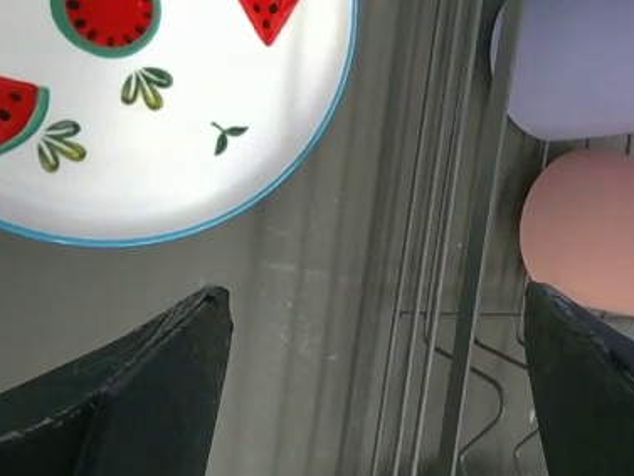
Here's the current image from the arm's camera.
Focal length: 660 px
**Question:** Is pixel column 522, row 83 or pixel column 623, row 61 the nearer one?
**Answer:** Pixel column 623, row 61

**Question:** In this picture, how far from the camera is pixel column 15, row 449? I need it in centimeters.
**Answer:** 6.7 centimetres

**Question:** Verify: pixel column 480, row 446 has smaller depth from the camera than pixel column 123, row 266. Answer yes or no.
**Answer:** No

